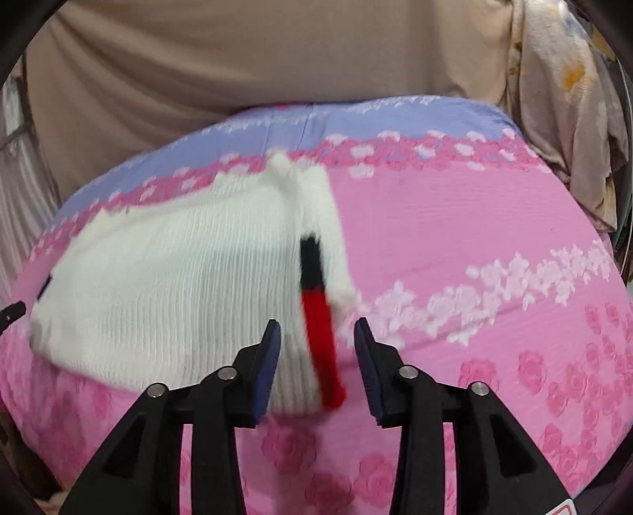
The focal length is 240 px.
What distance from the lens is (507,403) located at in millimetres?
123

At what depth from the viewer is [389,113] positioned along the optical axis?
423mm

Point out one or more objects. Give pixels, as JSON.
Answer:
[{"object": "cream floral cloth", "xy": [562, 119]}, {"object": "beige curtain", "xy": [245, 60]}]

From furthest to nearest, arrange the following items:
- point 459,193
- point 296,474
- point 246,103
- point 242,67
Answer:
point 246,103 → point 242,67 → point 459,193 → point 296,474

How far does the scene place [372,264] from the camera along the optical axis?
0.220m

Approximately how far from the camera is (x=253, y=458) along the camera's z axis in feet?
0.431

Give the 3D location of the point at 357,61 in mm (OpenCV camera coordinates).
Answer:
(90, -464, 406)

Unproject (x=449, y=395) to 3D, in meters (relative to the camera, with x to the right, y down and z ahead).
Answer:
(0.048, 0.047, 0.070)

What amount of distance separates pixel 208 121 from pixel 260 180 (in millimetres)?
478

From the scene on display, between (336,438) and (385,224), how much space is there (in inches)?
8.06

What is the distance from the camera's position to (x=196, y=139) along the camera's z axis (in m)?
0.457

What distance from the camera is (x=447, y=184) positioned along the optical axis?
28.7 cm

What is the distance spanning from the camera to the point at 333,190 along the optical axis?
0.294 m

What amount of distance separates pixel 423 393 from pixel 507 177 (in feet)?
1.306

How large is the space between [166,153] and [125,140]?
29.9 cm

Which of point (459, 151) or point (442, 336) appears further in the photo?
point (459, 151)

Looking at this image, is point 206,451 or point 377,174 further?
point 377,174

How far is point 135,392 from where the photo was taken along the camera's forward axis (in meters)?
0.155
